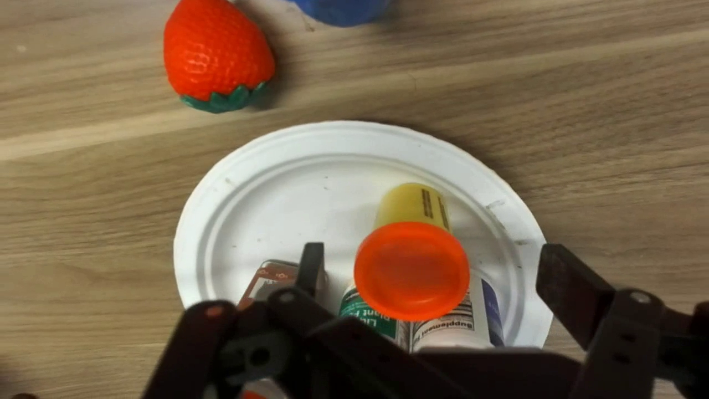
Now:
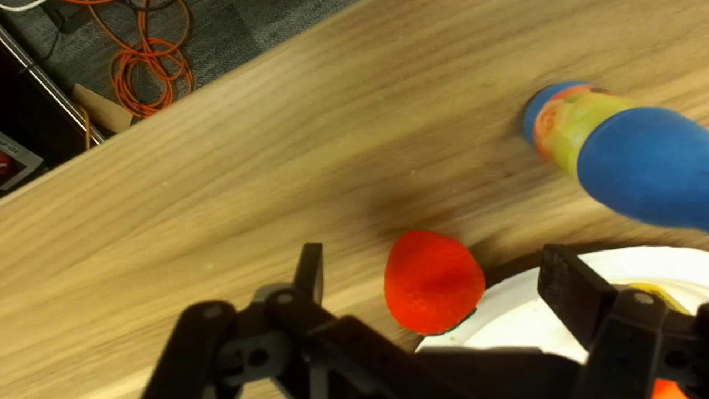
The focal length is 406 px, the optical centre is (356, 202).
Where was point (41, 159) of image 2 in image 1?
hidden
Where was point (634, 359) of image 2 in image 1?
on the gripper
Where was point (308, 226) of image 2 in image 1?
[119, 31]
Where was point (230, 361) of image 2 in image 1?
on the gripper
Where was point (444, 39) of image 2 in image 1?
out of view
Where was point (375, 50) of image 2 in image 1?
out of view
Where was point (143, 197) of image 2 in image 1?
out of view
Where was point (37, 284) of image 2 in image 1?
out of view
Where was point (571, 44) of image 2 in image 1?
out of view
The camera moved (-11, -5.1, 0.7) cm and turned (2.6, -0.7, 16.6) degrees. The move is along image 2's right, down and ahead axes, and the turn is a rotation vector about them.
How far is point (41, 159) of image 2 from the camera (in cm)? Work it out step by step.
In image 1: hidden, so can't triangulate
Depth ≈ 116.3 cm
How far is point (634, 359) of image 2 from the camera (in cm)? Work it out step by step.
In image 1: it moves with the camera, so can't triangulate
Depth ≈ 8.5 cm
